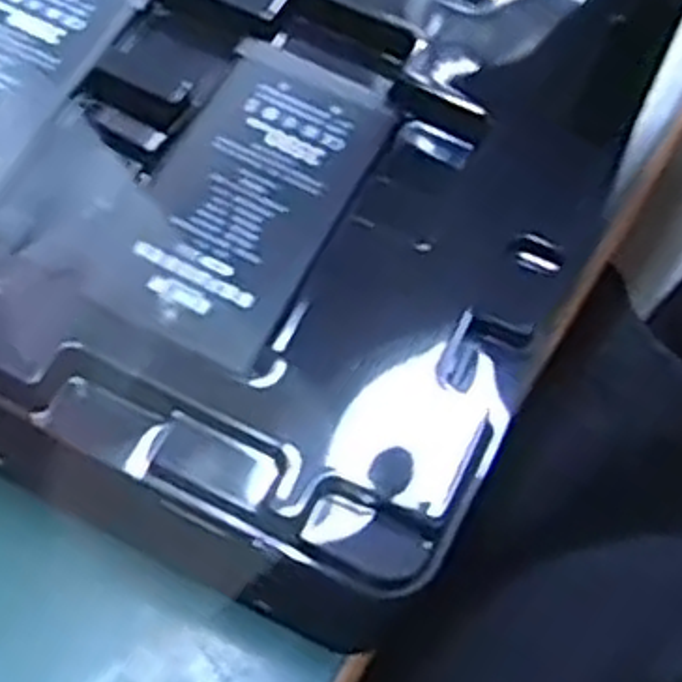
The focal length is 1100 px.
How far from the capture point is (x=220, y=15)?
27.9 centimetres

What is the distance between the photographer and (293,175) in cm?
25.9

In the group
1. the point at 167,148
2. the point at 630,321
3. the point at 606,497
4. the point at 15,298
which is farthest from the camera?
the point at 630,321

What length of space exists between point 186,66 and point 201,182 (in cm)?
3.6

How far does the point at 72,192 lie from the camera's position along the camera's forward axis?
24.7 cm

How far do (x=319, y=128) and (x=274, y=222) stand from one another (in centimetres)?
3.1

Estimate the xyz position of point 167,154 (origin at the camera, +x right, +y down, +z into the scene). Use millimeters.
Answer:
(-42, -45, 258)

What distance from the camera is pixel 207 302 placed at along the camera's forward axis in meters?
0.240

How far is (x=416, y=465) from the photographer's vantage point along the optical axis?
0.224 m

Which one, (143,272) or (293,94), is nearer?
(143,272)

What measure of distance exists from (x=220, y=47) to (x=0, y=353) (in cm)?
10.2

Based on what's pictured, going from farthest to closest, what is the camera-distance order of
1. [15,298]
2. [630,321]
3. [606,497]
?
[630,321], [606,497], [15,298]

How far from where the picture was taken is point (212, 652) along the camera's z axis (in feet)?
0.887

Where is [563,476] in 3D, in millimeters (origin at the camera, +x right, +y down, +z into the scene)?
(92, 56, 467)

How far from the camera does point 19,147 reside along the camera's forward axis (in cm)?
25.2

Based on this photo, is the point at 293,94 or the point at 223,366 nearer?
the point at 223,366

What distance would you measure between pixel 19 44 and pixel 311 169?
0.081 metres

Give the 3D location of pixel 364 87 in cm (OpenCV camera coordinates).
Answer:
(0.6, -6.4, 27.5)

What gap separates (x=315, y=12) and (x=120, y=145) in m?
0.066

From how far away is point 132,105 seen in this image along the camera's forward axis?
262 millimetres

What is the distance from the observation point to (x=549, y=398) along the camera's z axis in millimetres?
495

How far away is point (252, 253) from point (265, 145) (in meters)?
0.031

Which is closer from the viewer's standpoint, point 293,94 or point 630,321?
point 293,94
